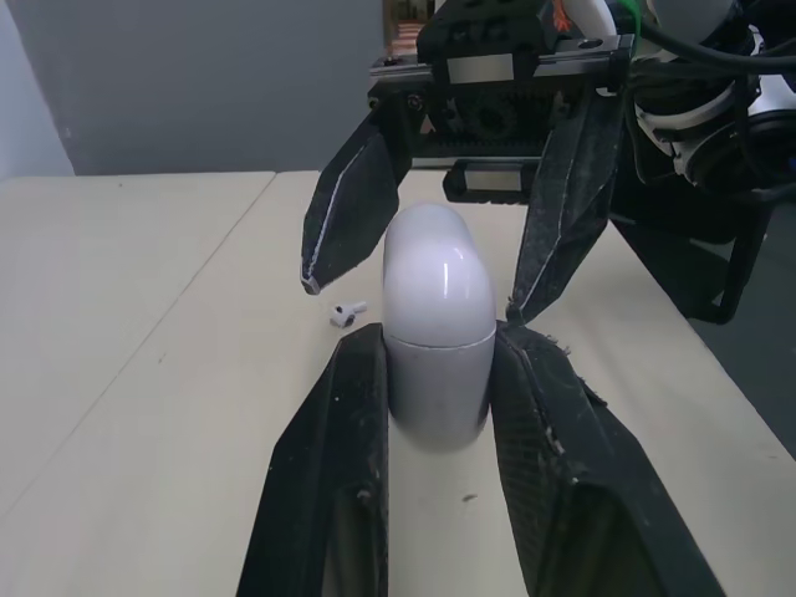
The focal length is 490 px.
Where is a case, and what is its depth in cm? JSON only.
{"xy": [432, 323], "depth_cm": 8.0}
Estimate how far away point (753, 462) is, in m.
0.251
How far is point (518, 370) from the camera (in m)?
0.076
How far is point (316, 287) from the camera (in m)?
0.115
